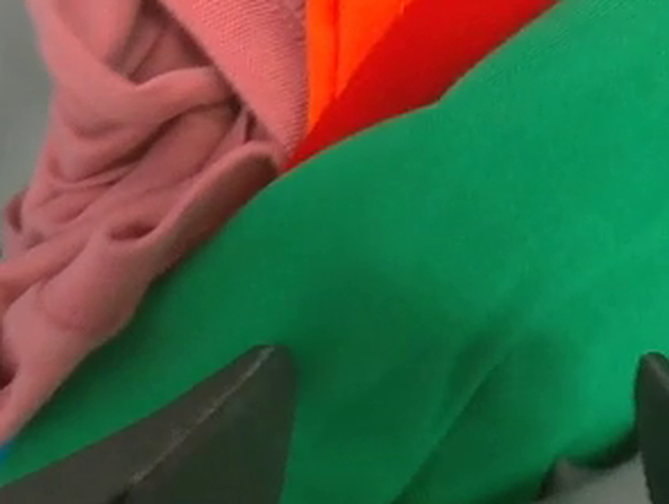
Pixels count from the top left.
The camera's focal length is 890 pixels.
**what depth is pixel 470,502 at**
About 17.6cm

**What distance separates pixel 400,489 from the camera?**
About 16.8cm

**How far back from the lens is pixel 187,110?**
About 17.4cm

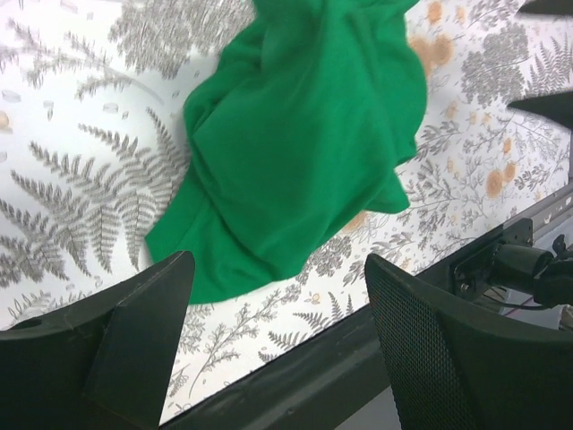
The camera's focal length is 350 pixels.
**what depth is pixel 446,116 at**
About 39.7cm

**What distance separates pixel 544,258 from the camera?**
About 44.6cm

**How far back from the lens is pixel 334,356?**
About 36.4cm

